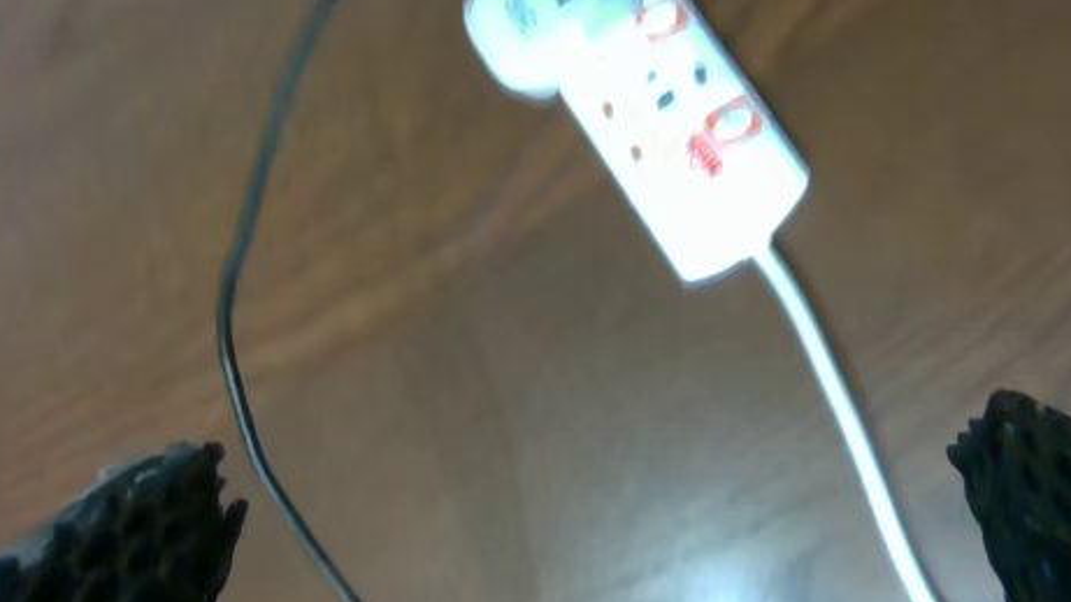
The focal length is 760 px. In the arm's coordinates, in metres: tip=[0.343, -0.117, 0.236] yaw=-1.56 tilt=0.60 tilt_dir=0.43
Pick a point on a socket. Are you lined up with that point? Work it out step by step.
Socket: pixel (630, 52)
Where the gripper would land if it went straight down: (721, 353)
Error right in the image ≈ -0.033 m
Error up in the image ≈ 0.127 m
Image right, in the arm's axes = (cos(yaw), sin(yaw)) = (cos(-1.56), sin(-1.56)) = (0.011, -1.000)
Image up, in the arm's axes = (-sin(yaw), cos(yaw)) = (1.000, 0.011)
Move = error right · image right + error up · image up = -0.033 · (0.011, -1.000) + 0.127 · (1.000, 0.011) = (0.127, 0.034) m
Goal = tip + move = (0.343, -0.117) + (0.127, 0.034) = (0.470, -0.083) m
Distance to move = √(0.127² + 0.034²) = 0.131 m
Lined up (within 0.02 m)? 0.131 ≥ 0.02, so no
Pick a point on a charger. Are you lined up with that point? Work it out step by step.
Charger: pixel (519, 31)
Where the gripper would land if it went straight down: (721, 353)
Error right in the image ≈ -0.071 m
Error up in the image ≈ 0.129 m
Image right, in the arm's axes = (cos(yaw), sin(yaw)) = (cos(-1.56), sin(-1.56)) = (0.011, -1.000)
Image up, in the arm's axes = (-sin(yaw), cos(yaw)) = (1.000, 0.011)
Move = error right · image right + error up · image up = -0.071 · (0.011, -1.000) + 0.129 · (1.000, 0.011) = (0.128, 0.072) m
Goal = tip + move = (0.343, -0.117) + (0.128, 0.072) = (0.471, -0.045) m
Distance to move = √(0.128² + 0.072²) = 0.147 m
Lined up (within 0.02 m)? 0.147 ≥ 0.02, so no
